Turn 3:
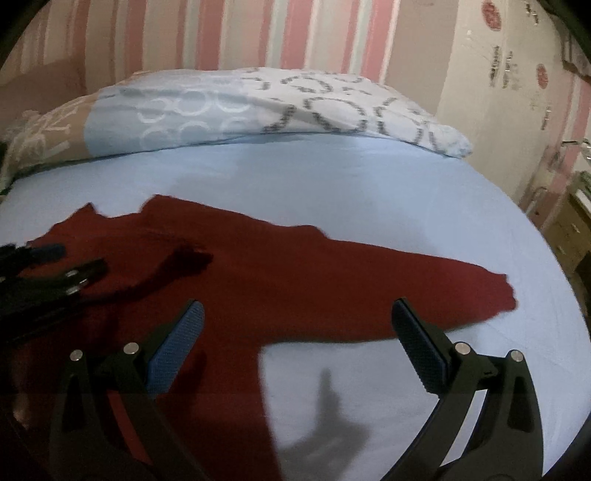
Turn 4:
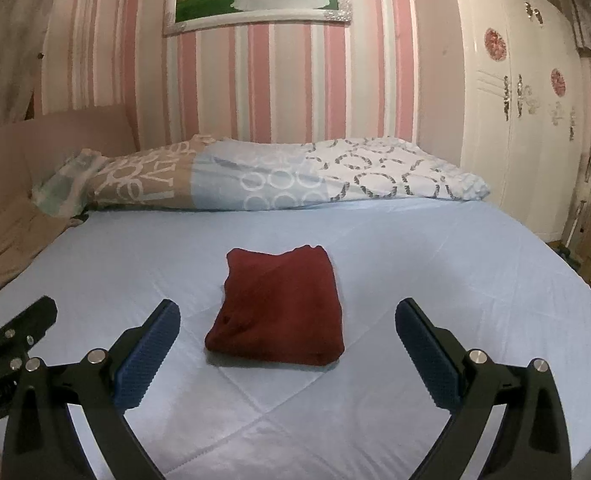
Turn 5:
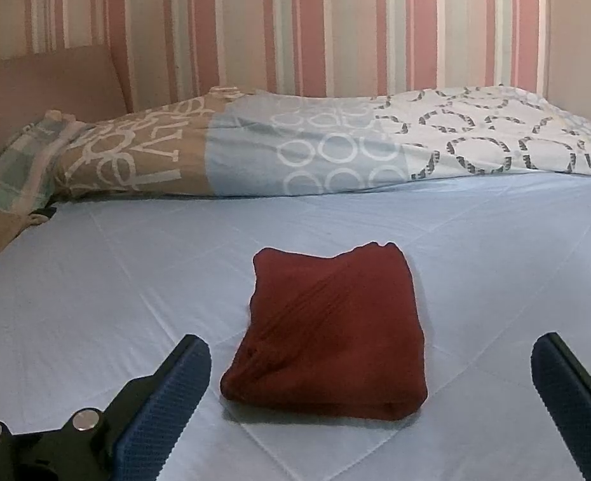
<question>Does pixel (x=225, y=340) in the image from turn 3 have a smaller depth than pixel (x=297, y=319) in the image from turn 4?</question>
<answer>Yes</answer>
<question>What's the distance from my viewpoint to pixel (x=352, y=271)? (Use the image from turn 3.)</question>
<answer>Around 9.7 inches</answer>
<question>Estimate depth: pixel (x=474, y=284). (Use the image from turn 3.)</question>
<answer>Around 9.6 inches</answer>
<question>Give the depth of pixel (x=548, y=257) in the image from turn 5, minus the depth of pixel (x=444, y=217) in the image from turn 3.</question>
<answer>8.5 inches</answer>
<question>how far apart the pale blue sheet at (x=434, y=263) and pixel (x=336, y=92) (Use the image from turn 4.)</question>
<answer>Around 58.1 inches</answer>
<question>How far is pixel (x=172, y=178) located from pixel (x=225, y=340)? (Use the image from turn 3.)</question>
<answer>Around 12.6 inches</answer>
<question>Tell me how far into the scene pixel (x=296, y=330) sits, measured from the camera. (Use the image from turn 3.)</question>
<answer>Around 7.6 inches</answer>
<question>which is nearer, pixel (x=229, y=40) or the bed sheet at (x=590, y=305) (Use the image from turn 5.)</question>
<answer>The bed sheet at (x=590, y=305)</answer>
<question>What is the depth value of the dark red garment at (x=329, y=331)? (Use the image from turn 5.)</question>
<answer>Around 16.6 inches</answer>
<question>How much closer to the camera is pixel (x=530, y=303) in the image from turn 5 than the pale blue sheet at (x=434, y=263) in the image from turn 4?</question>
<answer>5.1 inches</answer>
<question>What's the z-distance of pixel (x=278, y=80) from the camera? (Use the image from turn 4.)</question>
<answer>Around 61.7 inches</answer>
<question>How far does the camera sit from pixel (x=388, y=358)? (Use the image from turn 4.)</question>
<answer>Around 14.8 inches</answer>
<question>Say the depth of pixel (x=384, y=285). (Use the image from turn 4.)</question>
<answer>Around 21.6 inches</answer>
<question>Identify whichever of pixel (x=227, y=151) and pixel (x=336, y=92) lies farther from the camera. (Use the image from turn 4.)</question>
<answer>Pixel (x=336, y=92)</answer>
